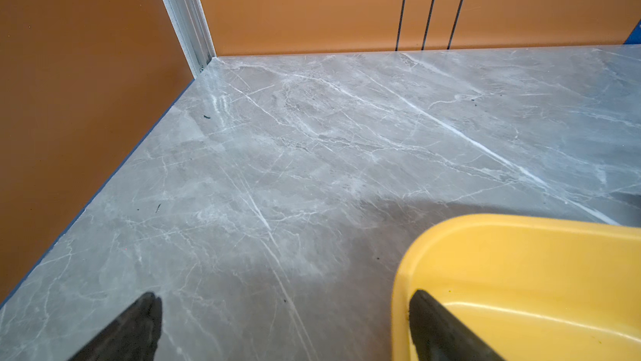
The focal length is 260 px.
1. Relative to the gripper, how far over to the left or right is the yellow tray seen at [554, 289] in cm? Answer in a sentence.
Lining my fingers up with the yellow tray takes a sideways move of 13.8 cm right.
